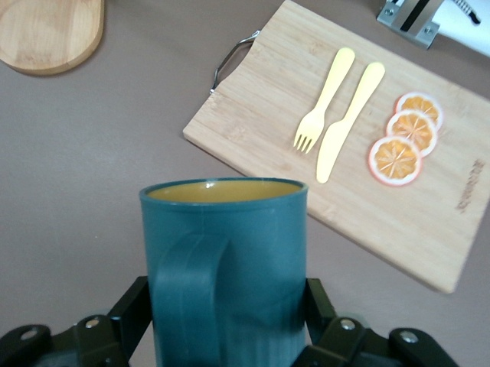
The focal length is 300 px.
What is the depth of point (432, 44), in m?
0.398
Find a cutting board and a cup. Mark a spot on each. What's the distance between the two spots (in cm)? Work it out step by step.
Cutting board: at (419, 225), depth ≈ 31.2 cm
Cup: at (225, 238), depth ≈ 10.1 cm
Gap across the image ≈ 19.1 cm
Depth gap = 31.2 - 10.1 = 21.1 cm
Distance = √(gap across the image² + depth gap²) = √(19.1² + 21.1²) = 28.5 cm
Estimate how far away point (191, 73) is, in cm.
37.4
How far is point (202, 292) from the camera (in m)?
0.089
